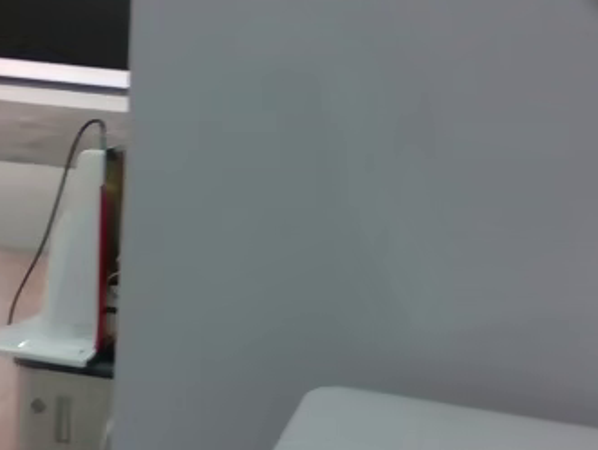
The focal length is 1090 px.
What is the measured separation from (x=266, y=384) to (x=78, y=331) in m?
1.26

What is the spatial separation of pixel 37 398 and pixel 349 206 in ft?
4.64

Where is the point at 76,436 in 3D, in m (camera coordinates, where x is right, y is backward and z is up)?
(-0.412, -1.990, -0.392)

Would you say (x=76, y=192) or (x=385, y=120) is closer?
(x=385, y=120)

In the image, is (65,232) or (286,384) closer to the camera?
(286,384)

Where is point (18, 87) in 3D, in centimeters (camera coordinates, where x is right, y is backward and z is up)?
(-83.6, -326.3, 41.0)

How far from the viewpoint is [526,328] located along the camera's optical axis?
71.6cm

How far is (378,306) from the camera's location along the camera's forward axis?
2.390 feet

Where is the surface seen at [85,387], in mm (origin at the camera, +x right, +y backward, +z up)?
(-389, -1963, -296)

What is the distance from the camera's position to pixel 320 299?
734 millimetres

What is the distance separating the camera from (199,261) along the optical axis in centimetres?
74.2

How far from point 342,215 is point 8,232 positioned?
2.63 m

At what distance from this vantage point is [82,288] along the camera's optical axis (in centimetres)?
193.6

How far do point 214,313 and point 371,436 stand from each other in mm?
151

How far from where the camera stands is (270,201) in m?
0.72

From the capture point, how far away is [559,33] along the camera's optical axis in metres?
0.67

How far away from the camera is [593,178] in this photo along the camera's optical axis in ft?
2.26

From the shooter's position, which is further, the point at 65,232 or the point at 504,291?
the point at 65,232

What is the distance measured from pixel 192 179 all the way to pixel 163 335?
0.11 metres

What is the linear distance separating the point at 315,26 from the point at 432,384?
0.25m

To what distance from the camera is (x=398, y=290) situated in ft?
2.38
